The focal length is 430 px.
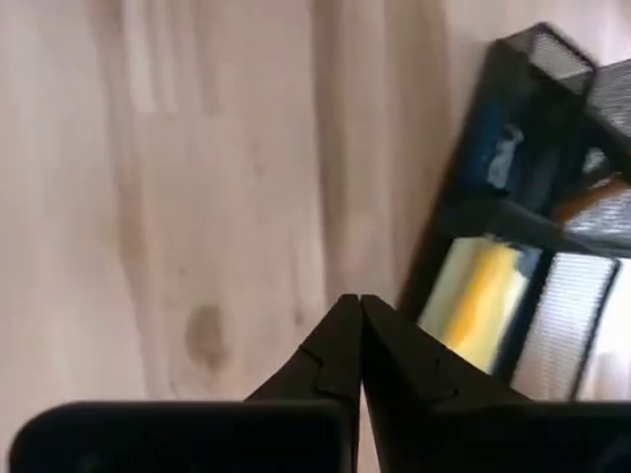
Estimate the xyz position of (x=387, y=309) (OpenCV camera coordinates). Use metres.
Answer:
(0.016, 0.017, 0.097)

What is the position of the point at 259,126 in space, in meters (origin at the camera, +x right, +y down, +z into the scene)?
(-0.028, -0.054, 0.213)

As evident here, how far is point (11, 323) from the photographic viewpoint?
0.182 metres

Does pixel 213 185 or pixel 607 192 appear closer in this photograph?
pixel 213 185

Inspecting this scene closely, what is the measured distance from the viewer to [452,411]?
0.052 m

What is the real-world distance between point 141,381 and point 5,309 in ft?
0.213

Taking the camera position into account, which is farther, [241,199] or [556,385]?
[556,385]

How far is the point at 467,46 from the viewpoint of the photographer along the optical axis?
9.92 inches

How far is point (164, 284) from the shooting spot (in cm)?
20.3

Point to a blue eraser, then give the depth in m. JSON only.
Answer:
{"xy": [490, 142], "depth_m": 0.247}

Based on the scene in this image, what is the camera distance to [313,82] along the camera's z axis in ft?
0.722

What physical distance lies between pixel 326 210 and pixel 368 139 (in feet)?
0.151

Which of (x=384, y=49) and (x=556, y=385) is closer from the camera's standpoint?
(x=384, y=49)

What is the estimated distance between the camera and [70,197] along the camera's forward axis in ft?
0.610

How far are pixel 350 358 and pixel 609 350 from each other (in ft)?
1.135

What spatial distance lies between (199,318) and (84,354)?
52mm

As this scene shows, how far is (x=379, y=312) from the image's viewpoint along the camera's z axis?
0.093m

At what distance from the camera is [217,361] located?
0.216 m
